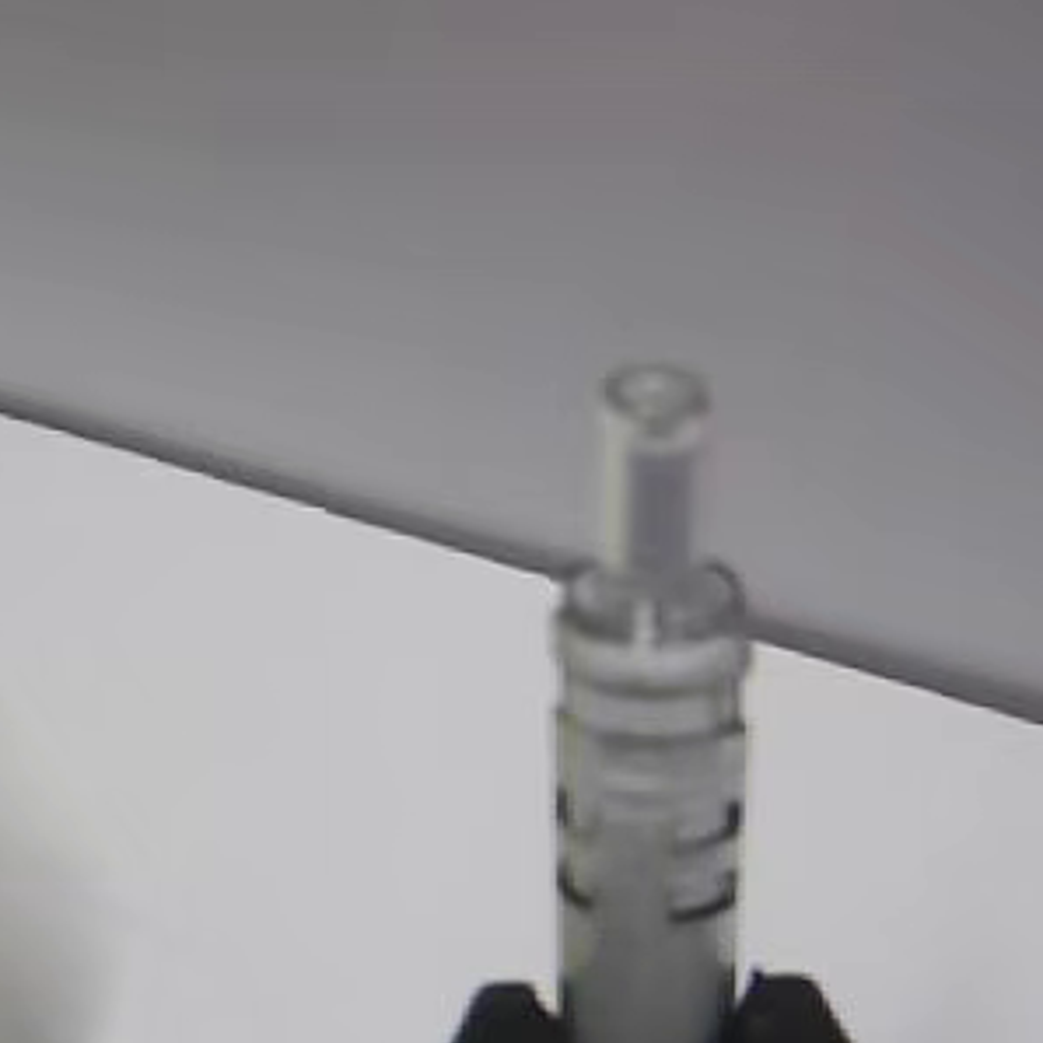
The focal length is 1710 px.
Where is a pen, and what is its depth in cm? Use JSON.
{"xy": [649, 631], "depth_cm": 9.7}
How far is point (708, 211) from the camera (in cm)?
26.2
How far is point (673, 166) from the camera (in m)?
0.257
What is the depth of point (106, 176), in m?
0.300
